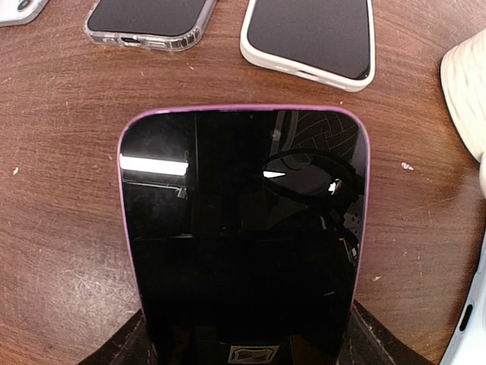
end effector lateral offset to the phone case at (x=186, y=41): left by 3 cm
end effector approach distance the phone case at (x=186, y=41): 7 cm
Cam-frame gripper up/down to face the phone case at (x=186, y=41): up
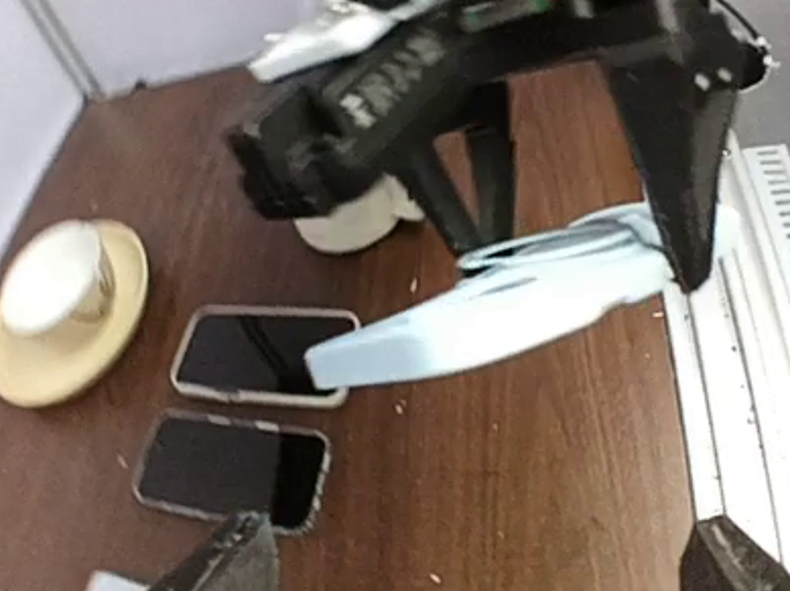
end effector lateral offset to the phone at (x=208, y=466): left by 19 cm
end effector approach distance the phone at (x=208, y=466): 25 cm
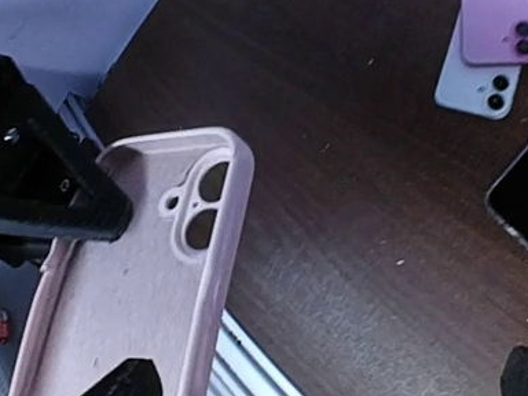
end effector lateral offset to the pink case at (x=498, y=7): right by 16 cm
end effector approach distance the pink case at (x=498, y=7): 35 cm
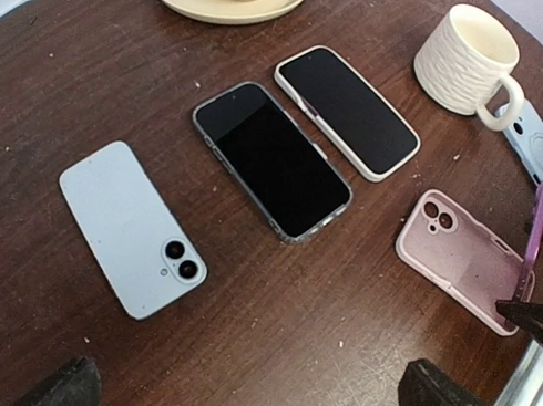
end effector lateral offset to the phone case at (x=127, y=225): left by 10 cm
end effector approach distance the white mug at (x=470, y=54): 27 cm
